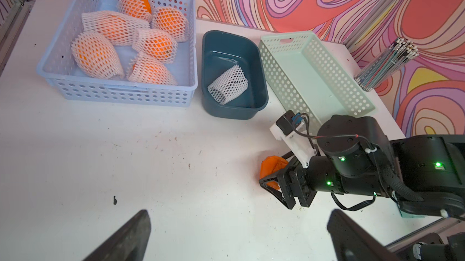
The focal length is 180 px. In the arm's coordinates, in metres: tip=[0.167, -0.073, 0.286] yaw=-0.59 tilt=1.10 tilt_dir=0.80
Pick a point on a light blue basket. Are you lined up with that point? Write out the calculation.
Light blue basket: pixel (117, 93)
Where the gripper would land, going straight down: (183, 241)
Error right in the picture ≈ -0.168 m
Error up in the picture ≈ 0.226 m
Picture right, in the arm's axes = (cos(yaw), sin(yaw)) = (cos(-0.59), sin(-0.59)) = (0.831, -0.556)
Picture up, in the arm's axes = (-sin(yaw), cos(yaw)) = (0.556, 0.831)
Move = error right × picture right + error up × picture up = -0.168 × (0.831, -0.556) + 0.226 × (0.556, 0.831) = (-0.014, 0.281) m
Target = tip + move = (0.167, -0.073) + (-0.014, 0.281) = (0.153, 0.208) m
Length of the move = √((-0.014)² + 0.281²) = 0.281 m
Lined up (within 0.02 m)? 0.281 ≥ 0.02, so no
